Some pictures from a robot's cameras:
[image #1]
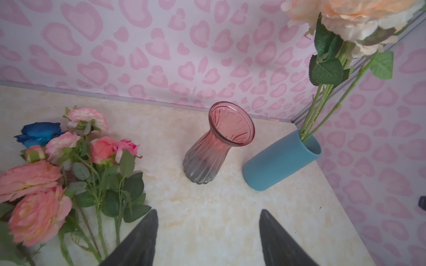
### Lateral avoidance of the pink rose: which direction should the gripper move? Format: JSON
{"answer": "right"}

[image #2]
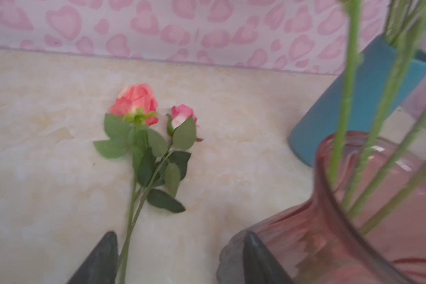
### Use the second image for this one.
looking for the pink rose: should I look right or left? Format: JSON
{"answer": "left"}

